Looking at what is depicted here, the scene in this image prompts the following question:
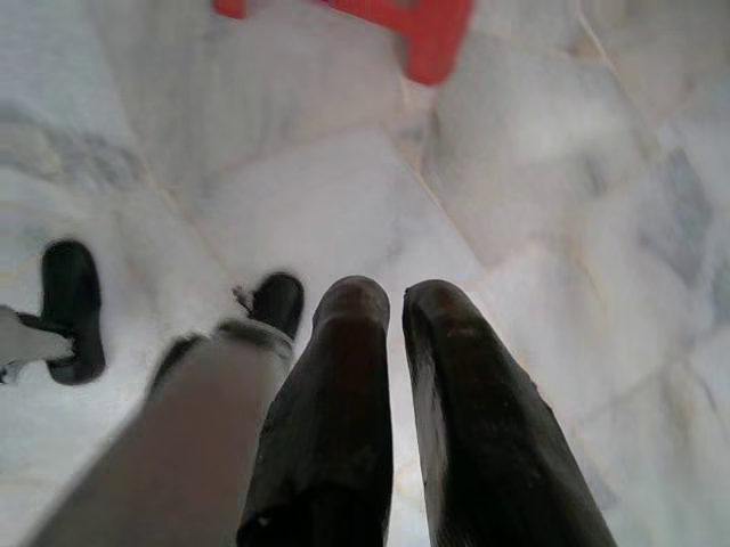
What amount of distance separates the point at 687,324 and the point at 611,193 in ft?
0.758

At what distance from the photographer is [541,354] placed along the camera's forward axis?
678 mm

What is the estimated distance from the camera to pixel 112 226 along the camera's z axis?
626 millimetres

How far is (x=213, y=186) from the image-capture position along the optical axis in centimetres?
62.4

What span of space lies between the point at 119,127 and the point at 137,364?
0.320m

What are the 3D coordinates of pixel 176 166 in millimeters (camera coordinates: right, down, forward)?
(-243, -137, 619)

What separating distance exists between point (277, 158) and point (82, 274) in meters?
0.296

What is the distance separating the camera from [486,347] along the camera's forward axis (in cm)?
6.9

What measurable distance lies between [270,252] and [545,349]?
0.421 metres

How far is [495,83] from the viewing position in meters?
0.640

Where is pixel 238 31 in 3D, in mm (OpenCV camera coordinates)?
(-158, -314, 610)

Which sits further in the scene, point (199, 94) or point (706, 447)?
point (706, 447)

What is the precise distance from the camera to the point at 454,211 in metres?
0.655

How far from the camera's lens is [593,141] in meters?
0.658

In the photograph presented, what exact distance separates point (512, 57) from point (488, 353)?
67.7 cm

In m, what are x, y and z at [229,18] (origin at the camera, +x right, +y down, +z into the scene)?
(-0.169, -0.329, 0.608)

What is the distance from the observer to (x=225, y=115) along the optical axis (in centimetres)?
61.7

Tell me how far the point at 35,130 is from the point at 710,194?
942 mm

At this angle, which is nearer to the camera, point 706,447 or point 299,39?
point 299,39

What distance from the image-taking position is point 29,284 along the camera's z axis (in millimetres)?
626
